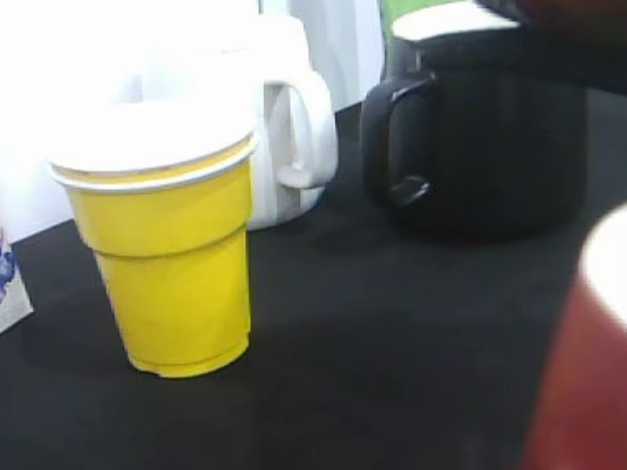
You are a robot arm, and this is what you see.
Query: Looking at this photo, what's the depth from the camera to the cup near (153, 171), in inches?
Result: 9.8
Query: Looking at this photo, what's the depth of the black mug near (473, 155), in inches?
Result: 13.5
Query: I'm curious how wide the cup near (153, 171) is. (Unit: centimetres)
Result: 5.5
